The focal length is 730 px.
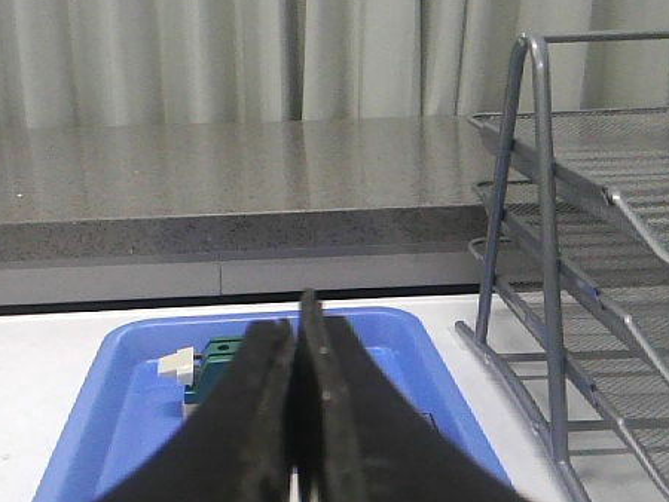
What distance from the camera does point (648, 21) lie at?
130.4 centimetres

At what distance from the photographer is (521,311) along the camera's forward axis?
538 mm

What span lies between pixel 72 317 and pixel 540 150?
483 millimetres

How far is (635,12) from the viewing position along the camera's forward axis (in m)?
1.308

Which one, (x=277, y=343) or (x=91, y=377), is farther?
(x=91, y=377)

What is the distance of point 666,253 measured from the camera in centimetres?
35.9

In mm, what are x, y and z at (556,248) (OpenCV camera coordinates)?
(133, -2, 448)

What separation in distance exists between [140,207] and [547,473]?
18.20 inches

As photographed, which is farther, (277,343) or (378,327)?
(378,327)

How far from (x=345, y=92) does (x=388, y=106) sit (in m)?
0.083

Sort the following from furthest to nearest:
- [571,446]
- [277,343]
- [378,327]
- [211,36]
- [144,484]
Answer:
[211,36], [378,327], [571,446], [277,343], [144,484]

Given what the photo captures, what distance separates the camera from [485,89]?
53.09 inches

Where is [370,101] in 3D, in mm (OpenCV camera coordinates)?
(66, -270, 1307)

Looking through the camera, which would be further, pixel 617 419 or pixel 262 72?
pixel 262 72

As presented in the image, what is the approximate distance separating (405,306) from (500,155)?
0.763 feet

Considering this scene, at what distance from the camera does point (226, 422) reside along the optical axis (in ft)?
0.280

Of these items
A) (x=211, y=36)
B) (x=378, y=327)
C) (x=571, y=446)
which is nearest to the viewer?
(x=571, y=446)

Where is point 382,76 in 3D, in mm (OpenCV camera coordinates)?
(87, -314, 1297)

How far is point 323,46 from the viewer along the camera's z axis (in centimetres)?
128.0

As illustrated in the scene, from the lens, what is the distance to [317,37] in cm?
126.8

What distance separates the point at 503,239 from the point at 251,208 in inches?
9.77

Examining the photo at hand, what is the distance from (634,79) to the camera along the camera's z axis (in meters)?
1.381

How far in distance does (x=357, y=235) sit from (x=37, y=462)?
1.181 ft
